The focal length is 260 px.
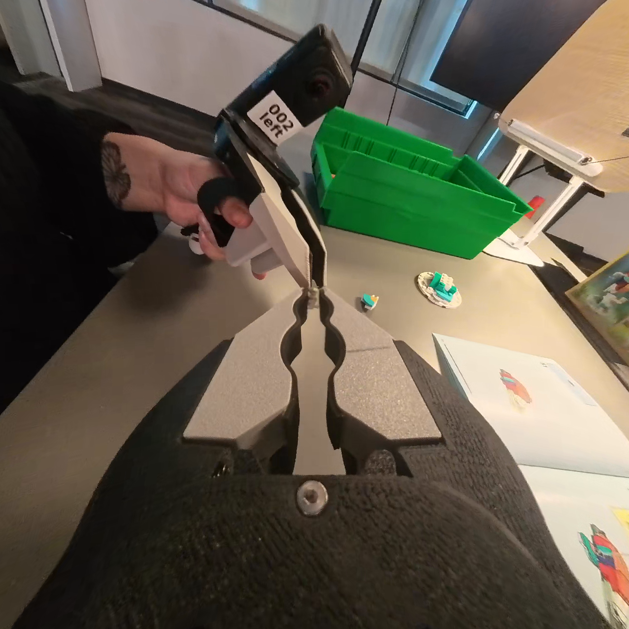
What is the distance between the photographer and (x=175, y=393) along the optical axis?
76mm

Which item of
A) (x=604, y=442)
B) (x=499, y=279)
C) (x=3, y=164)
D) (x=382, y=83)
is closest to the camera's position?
(x=3, y=164)

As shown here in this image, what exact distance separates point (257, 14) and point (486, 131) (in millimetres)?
2088

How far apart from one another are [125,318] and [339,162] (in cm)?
44.7

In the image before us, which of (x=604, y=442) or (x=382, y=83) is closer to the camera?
(x=604, y=442)

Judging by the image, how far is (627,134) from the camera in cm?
36.8

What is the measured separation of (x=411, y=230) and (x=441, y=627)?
16.14 inches

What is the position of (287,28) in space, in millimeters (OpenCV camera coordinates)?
(-207, -2220, 2047)

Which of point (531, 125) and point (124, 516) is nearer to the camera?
point (124, 516)

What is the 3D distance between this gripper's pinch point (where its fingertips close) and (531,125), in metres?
0.62

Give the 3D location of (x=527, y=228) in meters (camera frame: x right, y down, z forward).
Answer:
(0.539, -0.219, 0.668)

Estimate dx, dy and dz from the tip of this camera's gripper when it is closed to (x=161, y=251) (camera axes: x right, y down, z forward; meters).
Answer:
(-0.147, -0.047, 0.101)

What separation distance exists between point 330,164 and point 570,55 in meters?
0.46

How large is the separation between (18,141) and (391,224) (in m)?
0.37

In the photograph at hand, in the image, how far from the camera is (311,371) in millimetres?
216

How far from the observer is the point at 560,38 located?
101.3cm

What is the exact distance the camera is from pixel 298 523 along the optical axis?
4.7cm

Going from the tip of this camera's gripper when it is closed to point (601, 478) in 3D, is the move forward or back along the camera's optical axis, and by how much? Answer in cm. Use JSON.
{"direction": "forward", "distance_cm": 7.0}

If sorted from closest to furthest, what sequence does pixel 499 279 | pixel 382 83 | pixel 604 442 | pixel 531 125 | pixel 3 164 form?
pixel 3 164
pixel 604 442
pixel 499 279
pixel 531 125
pixel 382 83

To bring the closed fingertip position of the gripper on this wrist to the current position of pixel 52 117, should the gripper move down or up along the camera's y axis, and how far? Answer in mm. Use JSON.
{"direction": "up", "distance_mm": 142}

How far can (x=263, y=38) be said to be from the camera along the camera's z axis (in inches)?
80.37

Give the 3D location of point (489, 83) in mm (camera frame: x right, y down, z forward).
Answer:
(748, -991, 1130)

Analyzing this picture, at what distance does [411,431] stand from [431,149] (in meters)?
0.57

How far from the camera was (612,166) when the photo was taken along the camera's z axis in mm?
372

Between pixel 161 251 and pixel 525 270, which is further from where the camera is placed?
pixel 525 270

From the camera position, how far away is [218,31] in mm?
2033

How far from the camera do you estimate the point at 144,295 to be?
0.22 meters
